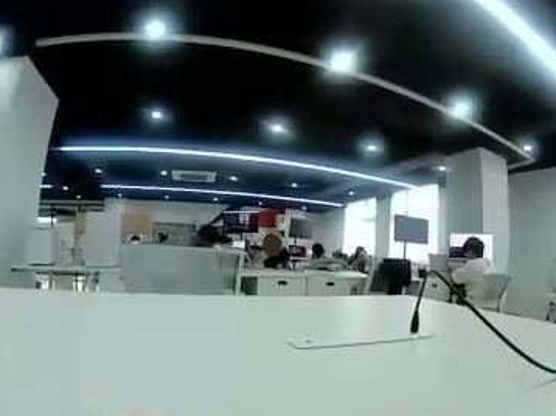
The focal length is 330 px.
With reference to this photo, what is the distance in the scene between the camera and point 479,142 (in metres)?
4.009

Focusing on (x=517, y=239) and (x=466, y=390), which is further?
(x=517, y=239)

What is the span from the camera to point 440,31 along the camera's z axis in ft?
7.446

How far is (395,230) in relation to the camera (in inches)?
156.34

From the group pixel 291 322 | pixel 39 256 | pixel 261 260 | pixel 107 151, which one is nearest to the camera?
pixel 291 322

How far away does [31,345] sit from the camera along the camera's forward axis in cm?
34.2

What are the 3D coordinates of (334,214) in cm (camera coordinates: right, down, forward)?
(107.6, 12.1, 618.6)

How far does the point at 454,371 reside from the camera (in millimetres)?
346

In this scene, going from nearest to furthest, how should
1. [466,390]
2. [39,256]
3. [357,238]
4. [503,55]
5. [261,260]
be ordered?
1. [466,390]
2. [39,256]
3. [503,55]
4. [261,260]
5. [357,238]

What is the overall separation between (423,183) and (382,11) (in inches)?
170.54

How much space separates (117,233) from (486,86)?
3.689 metres

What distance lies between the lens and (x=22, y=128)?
7.056 feet

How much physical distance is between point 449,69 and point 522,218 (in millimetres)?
3140

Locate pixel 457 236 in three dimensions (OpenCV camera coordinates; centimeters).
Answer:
(229.8, 28.8, 375.6)

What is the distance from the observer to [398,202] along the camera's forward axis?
6.082m

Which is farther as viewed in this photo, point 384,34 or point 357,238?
point 357,238

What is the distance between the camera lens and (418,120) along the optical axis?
12.879 ft

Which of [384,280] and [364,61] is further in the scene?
[364,61]

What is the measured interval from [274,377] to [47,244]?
7.912ft

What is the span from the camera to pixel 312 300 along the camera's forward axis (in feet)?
3.395

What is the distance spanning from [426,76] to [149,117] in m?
3.475

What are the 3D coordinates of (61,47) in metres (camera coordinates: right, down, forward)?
(-2.148, -1.752, 2.501)

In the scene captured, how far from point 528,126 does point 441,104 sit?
1.378m
